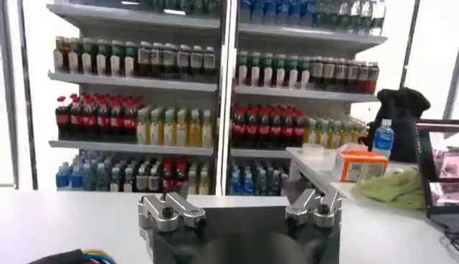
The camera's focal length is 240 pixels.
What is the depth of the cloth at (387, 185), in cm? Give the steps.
Physical size ≈ 9.0 cm
Edges: (386, 173), (391, 205)
Size in the image = √((391 − 386)² + (205 − 173)²) = 32 px
Distance from the camera = focal length × physical size ÷ size in the image = 240 × 9.0 ÷ 32 = 67.5 cm
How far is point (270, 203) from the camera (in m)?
0.594
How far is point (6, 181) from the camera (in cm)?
193.6
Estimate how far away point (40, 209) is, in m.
0.490
